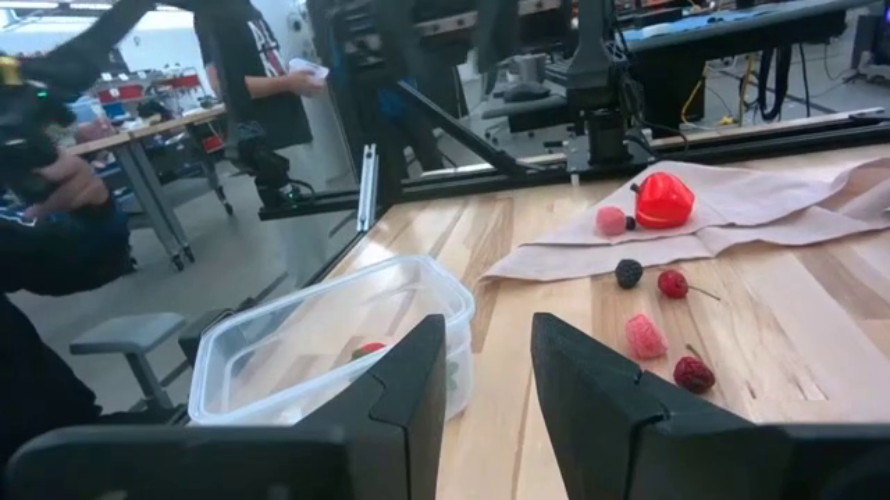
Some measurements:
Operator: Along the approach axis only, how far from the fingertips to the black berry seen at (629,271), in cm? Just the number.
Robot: 28.1
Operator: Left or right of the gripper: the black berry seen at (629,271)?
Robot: right
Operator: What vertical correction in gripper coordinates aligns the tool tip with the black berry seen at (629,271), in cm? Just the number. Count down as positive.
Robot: 10.4
